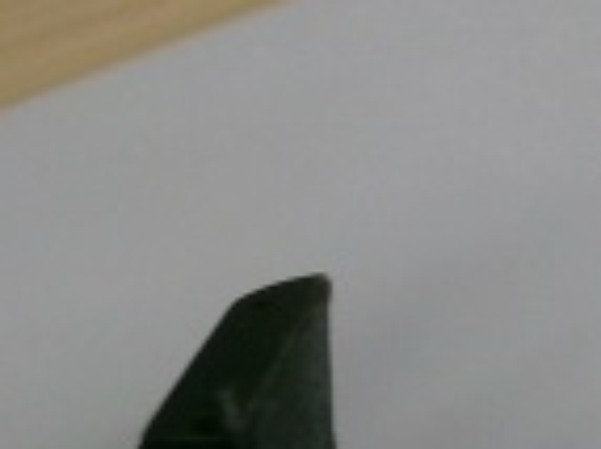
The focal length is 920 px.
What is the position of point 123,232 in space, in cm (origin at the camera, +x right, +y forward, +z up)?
(-4.1, 23.2, -0.2)

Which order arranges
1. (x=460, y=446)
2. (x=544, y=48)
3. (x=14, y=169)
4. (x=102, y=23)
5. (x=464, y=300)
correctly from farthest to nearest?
1. (x=102, y=23)
2. (x=544, y=48)
3. (x=14, y=169)
4. (x=464, y=300)
5. (x=460, y=446)

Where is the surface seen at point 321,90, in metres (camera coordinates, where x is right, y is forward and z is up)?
(0.007, 0.261, 0.037)

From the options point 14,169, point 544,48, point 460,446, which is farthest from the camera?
point 544,48

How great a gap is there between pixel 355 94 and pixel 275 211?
0.046 m

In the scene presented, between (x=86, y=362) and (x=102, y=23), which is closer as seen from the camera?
(x=86, y=362)

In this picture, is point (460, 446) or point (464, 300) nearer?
point (460, 446)

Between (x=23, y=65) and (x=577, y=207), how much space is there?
0.555 feet

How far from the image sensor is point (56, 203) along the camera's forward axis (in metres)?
0.237

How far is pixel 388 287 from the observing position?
0.732ft

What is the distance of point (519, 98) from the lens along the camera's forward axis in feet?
0.853

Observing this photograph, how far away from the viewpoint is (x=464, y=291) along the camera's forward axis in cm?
22.2

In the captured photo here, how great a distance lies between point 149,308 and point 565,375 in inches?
3.88

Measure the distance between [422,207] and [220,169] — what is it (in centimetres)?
5.3

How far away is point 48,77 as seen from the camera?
0.290 metres

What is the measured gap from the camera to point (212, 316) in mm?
219

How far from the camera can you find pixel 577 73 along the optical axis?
0.875 feet

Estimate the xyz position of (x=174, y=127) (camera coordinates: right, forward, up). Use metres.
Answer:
(-0.032, 0.252, 0.025)

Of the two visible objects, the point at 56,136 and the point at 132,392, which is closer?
the point at 132,392

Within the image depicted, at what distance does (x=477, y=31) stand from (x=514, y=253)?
0.081 m

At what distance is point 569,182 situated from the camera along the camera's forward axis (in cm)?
24.3

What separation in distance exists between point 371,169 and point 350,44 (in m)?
0.046

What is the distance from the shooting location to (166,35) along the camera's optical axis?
0.302m
